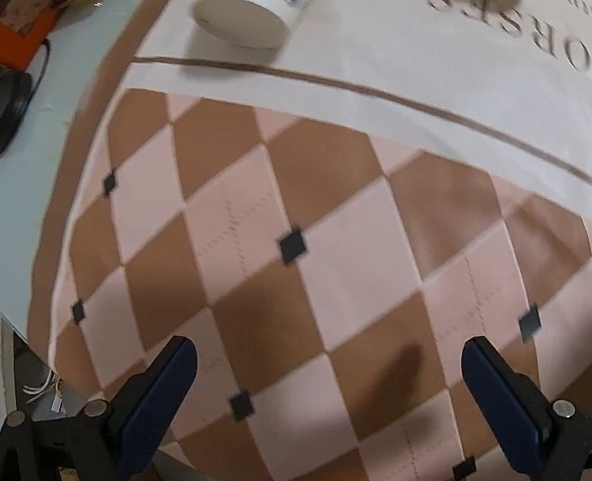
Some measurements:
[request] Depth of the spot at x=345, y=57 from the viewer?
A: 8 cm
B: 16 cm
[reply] B
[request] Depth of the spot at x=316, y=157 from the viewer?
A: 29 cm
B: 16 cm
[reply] B
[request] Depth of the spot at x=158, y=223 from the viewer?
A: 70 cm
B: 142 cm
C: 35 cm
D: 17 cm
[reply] D
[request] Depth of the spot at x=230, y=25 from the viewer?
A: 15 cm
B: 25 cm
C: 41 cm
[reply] A
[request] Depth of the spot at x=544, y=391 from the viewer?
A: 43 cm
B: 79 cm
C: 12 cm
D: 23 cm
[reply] C
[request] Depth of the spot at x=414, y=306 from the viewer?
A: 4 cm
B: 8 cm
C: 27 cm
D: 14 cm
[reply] D
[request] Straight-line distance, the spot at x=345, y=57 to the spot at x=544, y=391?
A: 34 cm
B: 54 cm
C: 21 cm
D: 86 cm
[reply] C
